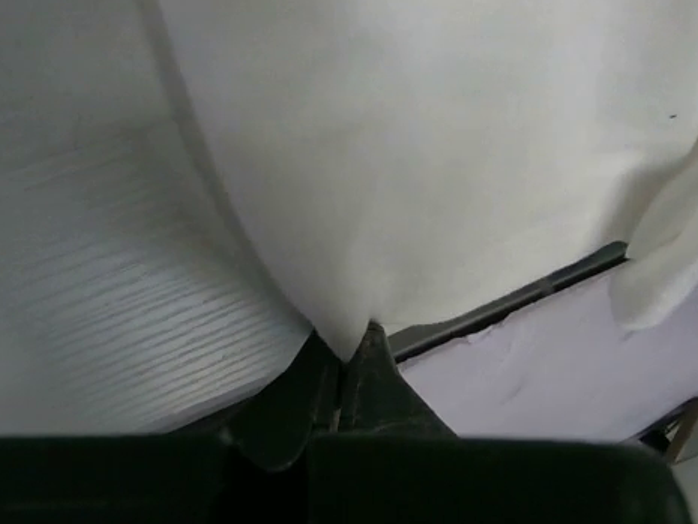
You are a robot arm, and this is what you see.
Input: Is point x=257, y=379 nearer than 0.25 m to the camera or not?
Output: Yes
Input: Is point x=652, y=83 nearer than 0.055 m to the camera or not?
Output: No
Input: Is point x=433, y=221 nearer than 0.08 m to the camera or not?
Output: No
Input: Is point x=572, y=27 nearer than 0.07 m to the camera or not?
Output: No
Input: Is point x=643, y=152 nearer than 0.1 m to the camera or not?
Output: No
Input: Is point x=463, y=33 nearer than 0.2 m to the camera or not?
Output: Yes
